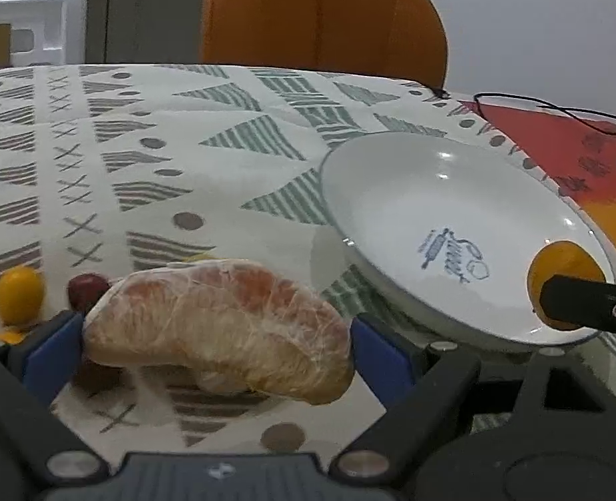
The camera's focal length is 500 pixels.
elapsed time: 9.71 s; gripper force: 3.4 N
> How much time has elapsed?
9.71 s
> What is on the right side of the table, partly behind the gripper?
It is a white dish with a small blue design printed inside.
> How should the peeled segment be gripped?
Hold it gently with light, even pressure so the soft flesh isn't crushed.
> Tell me the distance between the camera and the orange chair at column 318, row 4. Use a full sentence.
In camera coordinates, the orange chair at column 318, row 4 has a depth of 765 mm.
> Do you think the white plate at column 411, row 184 or the peeled pomelo segment at column 218, row 330 is closer to the camera? Use a full sentence.
When the white plate at column 411, row 184 and the peeled pomelo segment at column 218, row 330 are compared by distance to the camera, the closer is the peeled pomelo segment.
> I'm wondering how far the white plate at column 411, row 184 is from the orange chair at column 318, row 4. Use a full sentence.
The distance separating the orange chair at column 318, row 4 and the white plate at column 411, row 184 is roughly 553 mm.
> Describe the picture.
A gripper with blue pads is around a peeled citrus-like segment above a patterned tablecloth, with small round fruits and a white dish nearby.
